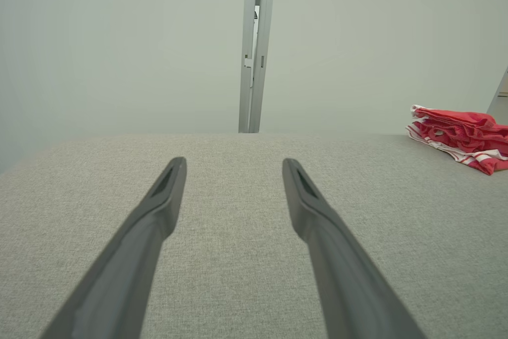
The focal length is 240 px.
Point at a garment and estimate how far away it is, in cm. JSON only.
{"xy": [472, 138], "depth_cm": 43.0}
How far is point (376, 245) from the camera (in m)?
0.263
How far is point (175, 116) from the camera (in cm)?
83.0
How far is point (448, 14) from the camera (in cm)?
75.0
